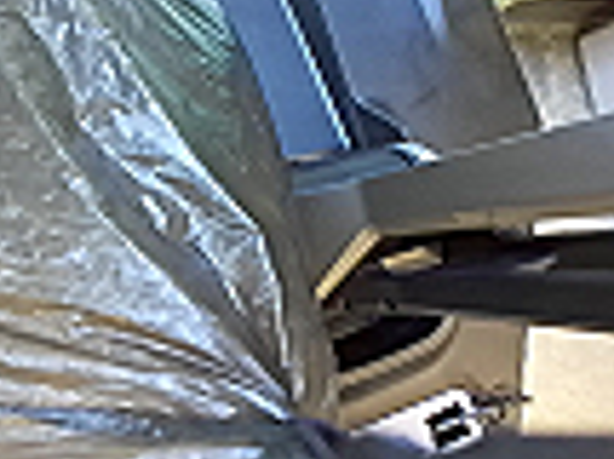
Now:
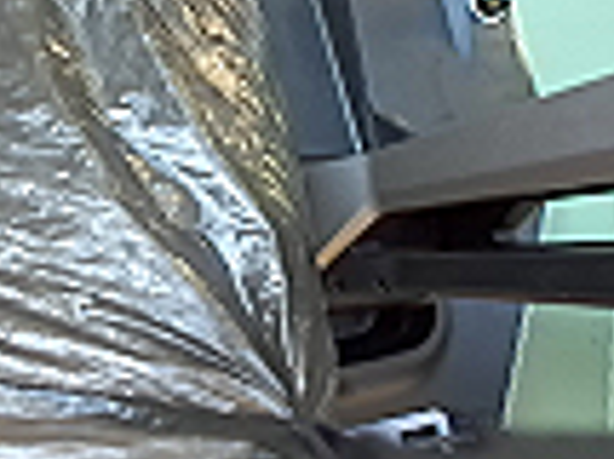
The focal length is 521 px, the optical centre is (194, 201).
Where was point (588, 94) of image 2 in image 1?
[586, 139]
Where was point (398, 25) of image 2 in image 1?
[368, 9]
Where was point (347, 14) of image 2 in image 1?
[314, 6]
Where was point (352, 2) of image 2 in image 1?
out of view
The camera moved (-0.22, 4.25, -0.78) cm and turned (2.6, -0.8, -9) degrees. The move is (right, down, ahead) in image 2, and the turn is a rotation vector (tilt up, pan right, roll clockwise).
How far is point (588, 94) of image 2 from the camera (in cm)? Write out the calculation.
In image 1: (586, 139)
Lens distortion: small
Corrected for the turn = (586, 139) rotated by (-2.6, 0.8, 9) degrees = (600, 225)
Parallax in y = 225 − 94 = 131 px
Pixels from centre = 225 − 201 = 24 px
Depth = (focal length × move down − pixels from centre × move ahead) ÷ parallax = (521 × 4.25 − 24 × (-0.78)) ÷ 131 = (2214.25 − (-18.72)) ÷ 131 = 2232.97 ÷ 131 = 17.0 cm
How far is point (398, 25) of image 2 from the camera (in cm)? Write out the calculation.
In image 1: (368, 9)
Lens distortion: small
Corrected for the turn = (368, 9) rotated by (-2.6, 0.8, 9) degrees = (399, 64)
Parallax in y = 64 − 25 = 39 px
Pixels from centre = 64 − 201 = -137 px
Depth = (focal length × move down − pixels from centre × move ahead) ÷ parallax = (521 × 4.25 − (-137) × (-0.78)) ÷ 39 = (2214.25 − 106.86) ÷ 39 = 2107.39 ÷ 39 = 54.0 cm
